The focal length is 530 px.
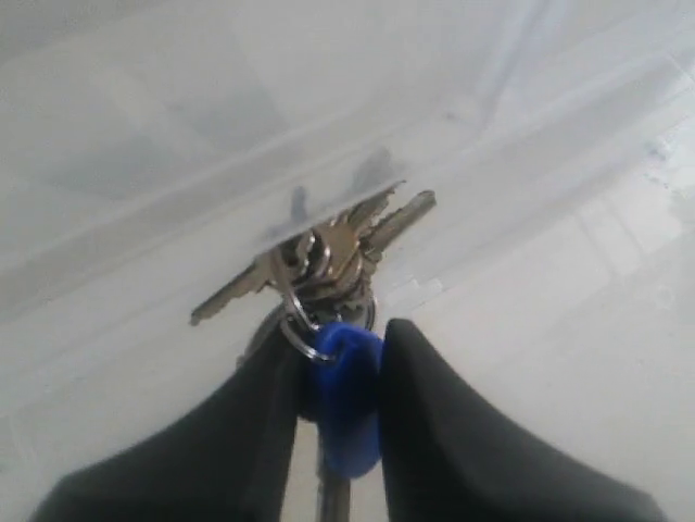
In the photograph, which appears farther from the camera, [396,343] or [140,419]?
[140,419]

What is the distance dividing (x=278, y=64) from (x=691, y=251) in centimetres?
18.9

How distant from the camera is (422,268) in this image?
20.5 centimetres

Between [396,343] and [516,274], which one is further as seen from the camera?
[516,274]

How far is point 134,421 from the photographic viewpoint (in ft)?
0.598

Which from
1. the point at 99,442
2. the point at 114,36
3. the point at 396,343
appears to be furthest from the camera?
the point at 114,36

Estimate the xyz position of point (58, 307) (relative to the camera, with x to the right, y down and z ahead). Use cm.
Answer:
(-10.6, 2.6, 19.9)

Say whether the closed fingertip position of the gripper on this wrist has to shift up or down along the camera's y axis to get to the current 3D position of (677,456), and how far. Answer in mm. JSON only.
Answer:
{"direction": "down", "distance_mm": 43}

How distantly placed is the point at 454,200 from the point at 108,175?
0.468 feet

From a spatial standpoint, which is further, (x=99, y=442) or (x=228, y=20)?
(x=228, y=20)

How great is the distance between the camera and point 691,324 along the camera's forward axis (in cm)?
20.2

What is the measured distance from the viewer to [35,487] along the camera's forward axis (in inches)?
6.87

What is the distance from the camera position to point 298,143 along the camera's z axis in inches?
9.02

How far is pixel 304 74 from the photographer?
24.2 centimetres

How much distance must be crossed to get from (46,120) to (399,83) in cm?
15.4

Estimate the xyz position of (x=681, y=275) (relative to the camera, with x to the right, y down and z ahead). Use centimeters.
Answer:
(13.0, 1.5, 20.9)

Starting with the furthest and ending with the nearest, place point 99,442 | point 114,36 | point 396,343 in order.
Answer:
point 114,36, point 99,442, point 396,343

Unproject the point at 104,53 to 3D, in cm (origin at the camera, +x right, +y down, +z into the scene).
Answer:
(-10.9, -8.3, 24.5)

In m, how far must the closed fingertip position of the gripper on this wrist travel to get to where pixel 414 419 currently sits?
0.043

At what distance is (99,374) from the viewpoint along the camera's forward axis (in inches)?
7.45

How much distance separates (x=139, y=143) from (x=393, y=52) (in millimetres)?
120

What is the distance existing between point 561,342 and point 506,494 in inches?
6.24

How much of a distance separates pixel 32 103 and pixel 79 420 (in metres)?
0.138

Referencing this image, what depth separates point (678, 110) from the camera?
0.780 ft

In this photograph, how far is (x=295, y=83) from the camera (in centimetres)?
24.1

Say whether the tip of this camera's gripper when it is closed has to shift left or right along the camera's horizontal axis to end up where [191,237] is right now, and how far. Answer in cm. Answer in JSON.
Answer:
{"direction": "left", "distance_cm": 6.2}

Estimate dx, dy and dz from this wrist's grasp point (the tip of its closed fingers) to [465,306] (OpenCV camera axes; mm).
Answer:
(43, -6, 80)
